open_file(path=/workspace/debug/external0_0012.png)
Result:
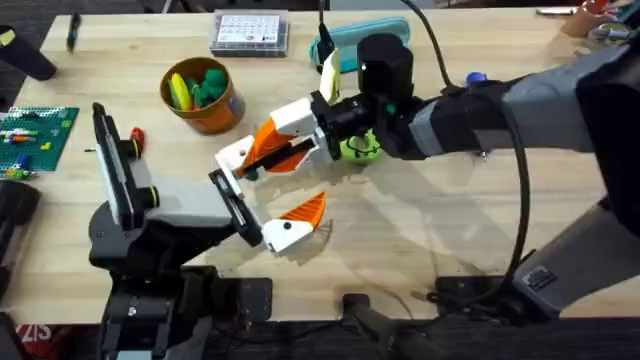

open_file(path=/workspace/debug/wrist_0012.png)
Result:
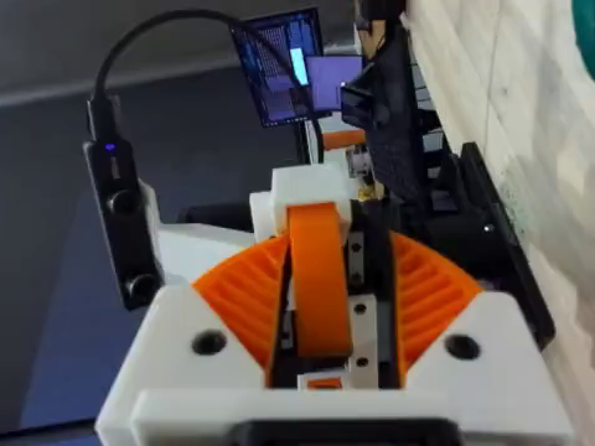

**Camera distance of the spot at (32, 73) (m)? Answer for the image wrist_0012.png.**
It's about 2.72 m away.

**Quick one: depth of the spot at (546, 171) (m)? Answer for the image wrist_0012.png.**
That's 0.31 m.

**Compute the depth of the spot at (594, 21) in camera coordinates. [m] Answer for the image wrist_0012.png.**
The camera is 0.18 m from the spot at (594, 21).

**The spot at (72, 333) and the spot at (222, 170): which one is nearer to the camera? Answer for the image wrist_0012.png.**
The spot at (72, 333) sits closer.

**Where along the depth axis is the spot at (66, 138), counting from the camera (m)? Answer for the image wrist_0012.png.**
The camera is 2.61 m from the spot at (66, 138).

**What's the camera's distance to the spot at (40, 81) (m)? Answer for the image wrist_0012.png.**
Estimated at 2.76 m.

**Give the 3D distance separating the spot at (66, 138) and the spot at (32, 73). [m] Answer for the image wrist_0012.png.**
Straight line: 0.48 m.

